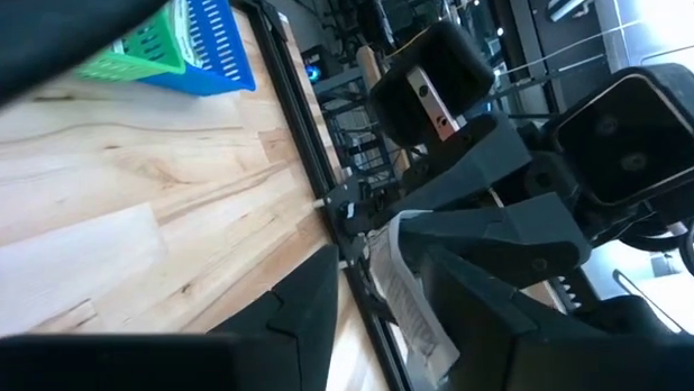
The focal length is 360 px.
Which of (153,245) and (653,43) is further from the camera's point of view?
(653,43)

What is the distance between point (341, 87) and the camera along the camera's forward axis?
1851 mm

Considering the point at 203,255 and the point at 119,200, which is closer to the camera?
the point at 119,200

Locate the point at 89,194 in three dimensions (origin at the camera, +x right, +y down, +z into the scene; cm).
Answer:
(-16.7, 0.0, 23.4)

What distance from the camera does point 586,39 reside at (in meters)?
3.524

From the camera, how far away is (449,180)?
0.454 feet

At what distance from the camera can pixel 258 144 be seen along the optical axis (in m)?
0.465

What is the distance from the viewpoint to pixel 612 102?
5.81 inches

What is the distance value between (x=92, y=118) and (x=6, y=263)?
0.114 meters

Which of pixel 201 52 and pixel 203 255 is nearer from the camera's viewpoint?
pixel 203 255

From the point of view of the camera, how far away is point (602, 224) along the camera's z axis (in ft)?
0.528

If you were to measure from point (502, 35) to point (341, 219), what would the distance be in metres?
4.243

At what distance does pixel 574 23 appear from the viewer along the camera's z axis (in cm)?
355.8

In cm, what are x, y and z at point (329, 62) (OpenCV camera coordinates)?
(-11.4, -87.4, 240.0)

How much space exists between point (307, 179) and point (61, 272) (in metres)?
0.391

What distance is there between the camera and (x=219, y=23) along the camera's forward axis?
0.376m

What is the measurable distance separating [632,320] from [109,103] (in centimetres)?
33.7

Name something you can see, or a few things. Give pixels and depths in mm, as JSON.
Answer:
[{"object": "packet", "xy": [414, 309], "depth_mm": 100}]
